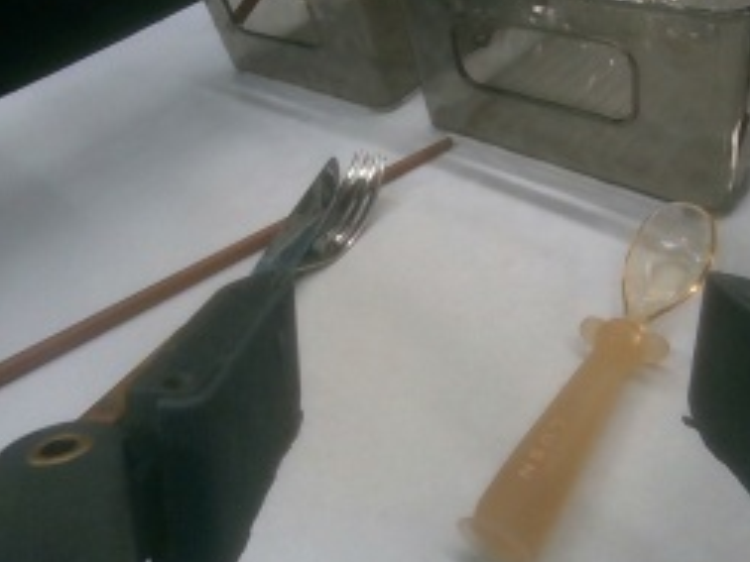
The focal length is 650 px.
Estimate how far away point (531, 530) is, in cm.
15.4
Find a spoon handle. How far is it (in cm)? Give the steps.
Position in the image: (513, 518)
Endpoints: (537, 420), (588, 456)
Span in pixels = sqrt((588 - 537)^2 + (456 - 420)^2) = 62 px
Actual span ≈ 1.6 cm
Distance from the camera = focal length * actual span / span in pixels = 650 * 1.6 / 62 = 16.8 cm
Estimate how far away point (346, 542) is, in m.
0.174
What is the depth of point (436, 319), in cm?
22.6
